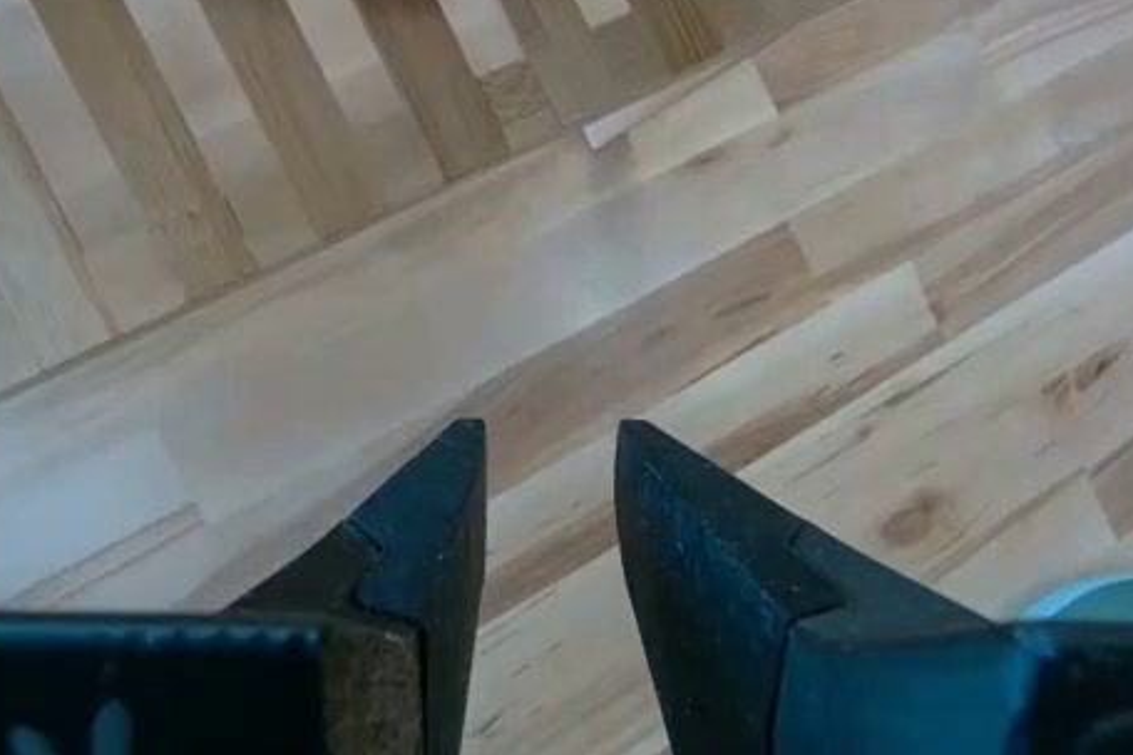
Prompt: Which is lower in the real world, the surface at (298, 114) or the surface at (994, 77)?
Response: the surface at (994, 77)

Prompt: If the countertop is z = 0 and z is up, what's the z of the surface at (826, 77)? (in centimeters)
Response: 0.0 cm

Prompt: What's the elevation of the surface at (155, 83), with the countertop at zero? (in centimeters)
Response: 16.9 cm

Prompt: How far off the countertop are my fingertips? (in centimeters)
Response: 22.0 cm

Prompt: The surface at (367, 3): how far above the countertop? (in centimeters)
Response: 16.9 cm

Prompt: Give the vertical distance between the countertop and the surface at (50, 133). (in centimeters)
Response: 16.9 cm

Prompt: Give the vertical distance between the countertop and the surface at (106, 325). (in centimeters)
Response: 16.9 cm

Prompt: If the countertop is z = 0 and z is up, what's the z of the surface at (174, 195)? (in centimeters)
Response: 16.9 cm

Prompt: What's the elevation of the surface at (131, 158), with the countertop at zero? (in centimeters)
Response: 16.9 cm

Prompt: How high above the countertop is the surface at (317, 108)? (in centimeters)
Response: 16.9 cm

